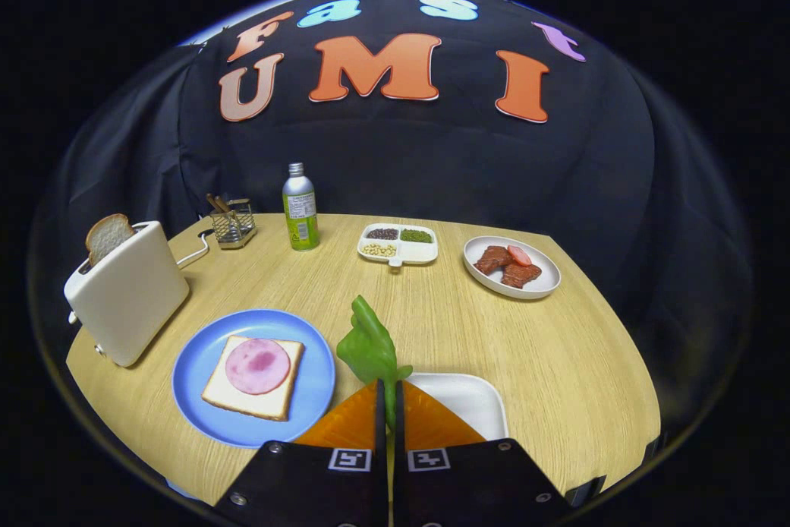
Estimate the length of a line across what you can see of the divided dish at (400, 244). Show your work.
Physical span ~ 16.3 cm
Edges: (358, 243), (438, 248)
Apparent span = sqrt((438 - 358)**2 + (248 - 243)**2) = 80 px
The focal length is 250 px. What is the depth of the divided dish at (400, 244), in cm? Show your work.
Distance = focal length * physical span / apparent span = 250 * 16.3 / 80 = 50.9 cm
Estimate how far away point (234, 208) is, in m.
0.490
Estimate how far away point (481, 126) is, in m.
0.507
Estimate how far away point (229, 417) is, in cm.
18.2
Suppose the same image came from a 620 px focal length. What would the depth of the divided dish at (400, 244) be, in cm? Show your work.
Distance = focal length * physical span / apparent span = 620 * 16.3 / 80 = 126.3 cm
